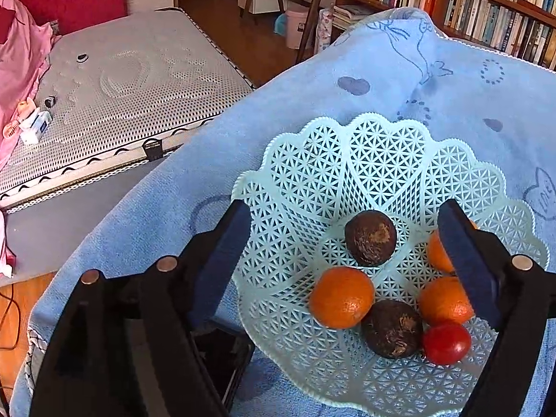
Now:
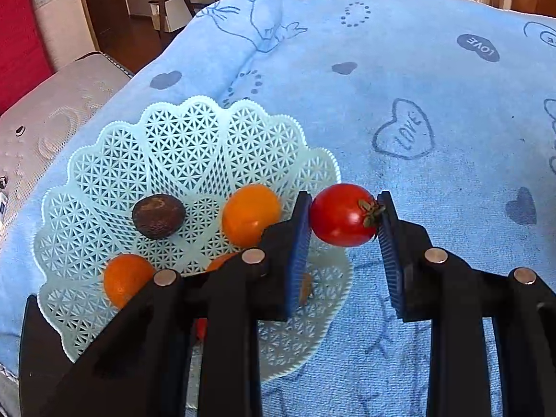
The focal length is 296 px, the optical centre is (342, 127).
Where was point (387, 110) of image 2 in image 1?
[532, 175]
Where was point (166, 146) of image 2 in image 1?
[365, 157]
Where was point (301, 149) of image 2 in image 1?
[500, 196]
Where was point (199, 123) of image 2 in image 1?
[405, 146]
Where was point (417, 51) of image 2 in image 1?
[543, 125]
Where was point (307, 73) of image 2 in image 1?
[466, 119]
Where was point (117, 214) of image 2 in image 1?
[303, 215]
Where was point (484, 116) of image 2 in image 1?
out of view
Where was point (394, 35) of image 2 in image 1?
[525, 103]
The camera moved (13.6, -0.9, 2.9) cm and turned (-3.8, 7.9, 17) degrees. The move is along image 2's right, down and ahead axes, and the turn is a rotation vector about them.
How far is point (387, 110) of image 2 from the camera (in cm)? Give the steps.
Match in image 1: (532, 175)
Lens distortion: too large to triangulate
Estimated depth ≈ 28.9 cm
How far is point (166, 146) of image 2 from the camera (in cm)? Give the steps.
Match in image 1: (365, 157)
Lens distortion: too large to triangulate
Estimated depth ≈ 21.2 cm
